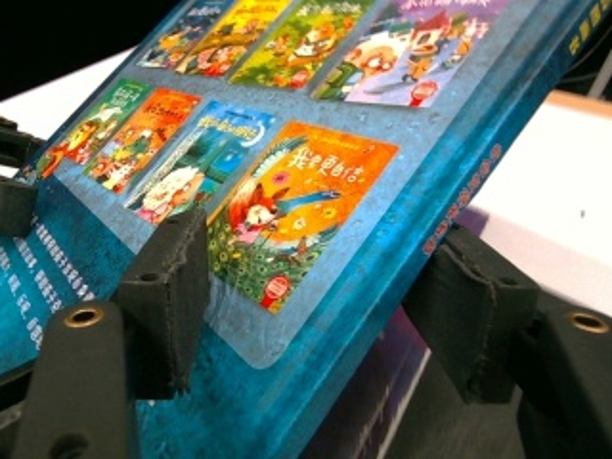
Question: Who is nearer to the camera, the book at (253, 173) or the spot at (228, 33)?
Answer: book at (253, 173)

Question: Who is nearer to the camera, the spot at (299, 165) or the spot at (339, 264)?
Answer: spot at (339, 264)

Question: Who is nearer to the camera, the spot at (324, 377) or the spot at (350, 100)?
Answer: spot at (324, 377)

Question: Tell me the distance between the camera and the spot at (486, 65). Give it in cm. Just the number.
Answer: 9.5

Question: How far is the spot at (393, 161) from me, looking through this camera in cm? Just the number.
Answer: 9.3

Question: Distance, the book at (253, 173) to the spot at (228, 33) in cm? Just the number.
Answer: 9.9

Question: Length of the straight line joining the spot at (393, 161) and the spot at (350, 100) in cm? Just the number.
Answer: 2.7

